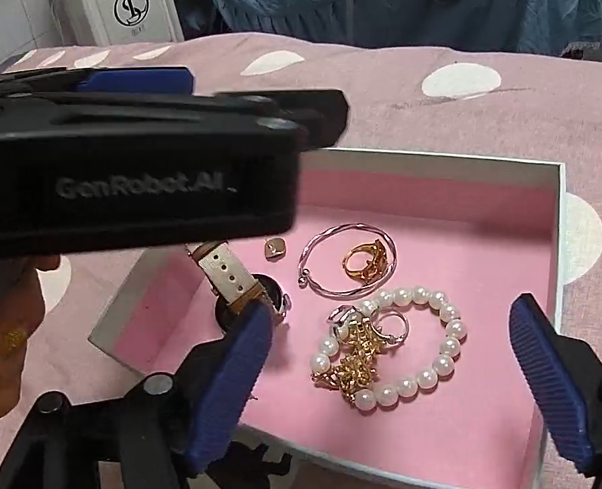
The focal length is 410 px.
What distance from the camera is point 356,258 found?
22.8 cm

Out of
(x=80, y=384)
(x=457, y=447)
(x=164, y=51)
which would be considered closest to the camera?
(x=457, y=447)

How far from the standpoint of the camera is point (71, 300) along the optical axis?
10.16 inches

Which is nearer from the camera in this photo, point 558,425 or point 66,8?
point 558,425

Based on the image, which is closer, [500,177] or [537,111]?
[500,177]

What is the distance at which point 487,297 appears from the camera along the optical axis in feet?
0.606

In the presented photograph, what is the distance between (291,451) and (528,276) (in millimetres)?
138

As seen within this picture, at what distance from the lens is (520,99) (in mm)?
272

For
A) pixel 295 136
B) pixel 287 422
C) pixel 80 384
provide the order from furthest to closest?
pixel 80 384 → pixel 287 422 → pixel 295 136

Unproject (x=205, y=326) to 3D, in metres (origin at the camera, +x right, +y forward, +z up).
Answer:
(-0.056, 0.230, -0.047)

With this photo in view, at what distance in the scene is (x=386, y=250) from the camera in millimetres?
225

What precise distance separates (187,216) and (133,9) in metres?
1.503

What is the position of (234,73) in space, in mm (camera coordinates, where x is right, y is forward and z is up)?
(-77, 411, 178)

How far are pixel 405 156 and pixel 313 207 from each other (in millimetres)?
79

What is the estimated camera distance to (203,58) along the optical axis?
17.82 inches

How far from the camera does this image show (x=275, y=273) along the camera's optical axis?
0.240 metres

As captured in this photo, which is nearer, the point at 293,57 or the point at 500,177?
the point at 500,177

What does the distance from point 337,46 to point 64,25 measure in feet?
4.515

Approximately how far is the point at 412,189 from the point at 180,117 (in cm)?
17.1

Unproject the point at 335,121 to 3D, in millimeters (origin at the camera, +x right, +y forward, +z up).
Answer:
(10, 122, 37)

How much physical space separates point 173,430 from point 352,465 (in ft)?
0.207

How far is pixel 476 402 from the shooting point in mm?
155

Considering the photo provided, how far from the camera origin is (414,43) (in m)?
0.746
